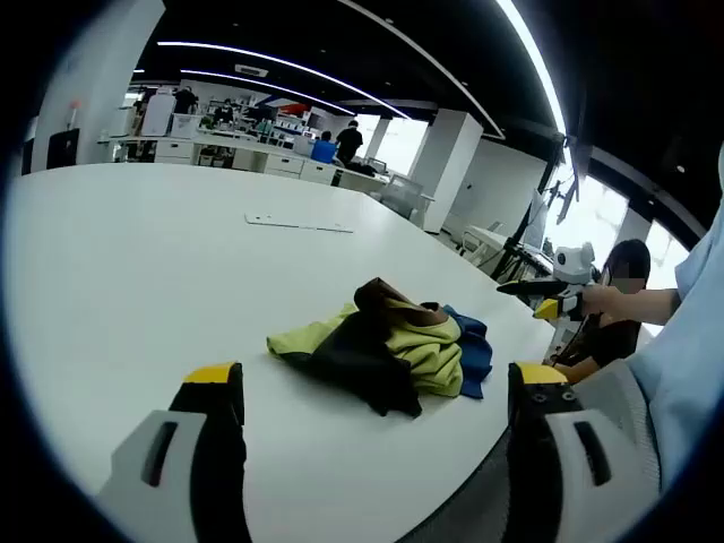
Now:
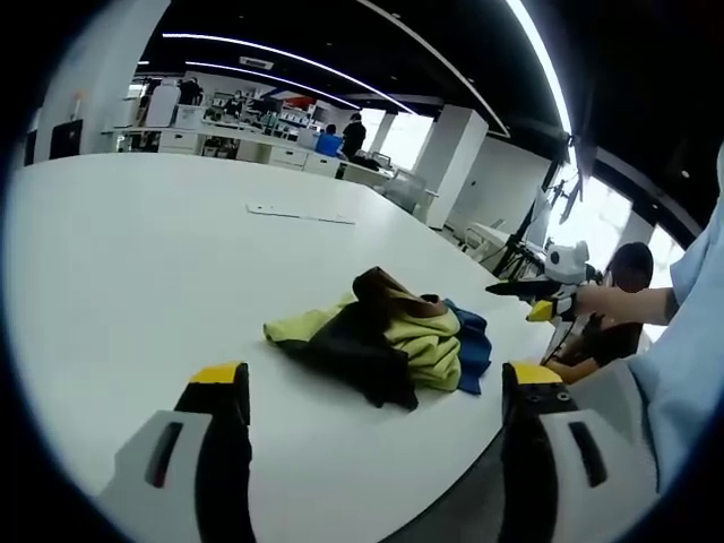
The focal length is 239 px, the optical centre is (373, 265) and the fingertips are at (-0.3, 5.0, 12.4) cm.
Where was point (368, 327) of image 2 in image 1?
[370, 337]
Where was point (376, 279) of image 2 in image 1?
[376, 290]
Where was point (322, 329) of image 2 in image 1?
[325, 341]
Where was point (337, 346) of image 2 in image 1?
[340, 357]
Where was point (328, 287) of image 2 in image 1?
[328, 297]
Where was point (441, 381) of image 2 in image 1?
[444, 388]
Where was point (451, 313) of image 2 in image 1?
[452, 320]
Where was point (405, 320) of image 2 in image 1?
[406, 329]
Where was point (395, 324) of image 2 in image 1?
[396, 333]
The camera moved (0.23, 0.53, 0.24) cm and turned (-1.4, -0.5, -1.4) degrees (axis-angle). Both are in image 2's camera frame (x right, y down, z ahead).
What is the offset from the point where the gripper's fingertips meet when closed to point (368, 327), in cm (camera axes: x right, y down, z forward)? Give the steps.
In image 1: (370, 337)
Lens distortion: small
Corrected for the turn = (370, 337) rotated by (1.4, 0.5, 1.4) degrees = (370, 331)
Shift in y = 331 - 327 = 4 px, too small to triangulate
Depth ≈ 25.2 cm
Right of the camera ≈ -0.5 cm
Down from the camera ≈ 6.7 cm
Offset = (right, down, depth) - fingertips = (-0.5, 6.7, 25.2) - (-0.3, 5.0, 12.4) = (-0.2, 1.7, 12.8) cm
Would closing now pinch that exact spot? no
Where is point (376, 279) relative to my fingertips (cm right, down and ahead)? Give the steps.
In image 1: (376, 290)
Lens distortion: small
Corrected for the turn = (376, 290) rotated by (1.4, 0.5, 1.4) degrees = (378, 284)
Shift in y = 284 - 279 = 5 px, too small to triangulate
Depth ≈ 25.8 cm
Right of the camera = (x - centre x) * depth / focal length = (376 - 373) * 25.8 / 239 = 0.3 cm
Down from the camera = (y - centre y) * depth / focal length = (279 - 265) * 25.8 / 239 = 1.5 cm
Offset = (right, down, depth) - fingertips = (0.3, 1.5, 25.8) - (-0.3, 5.0, 12.4) = (0.6, -3.5, 13.4) cm
Would closing now pinch that exact spot? no
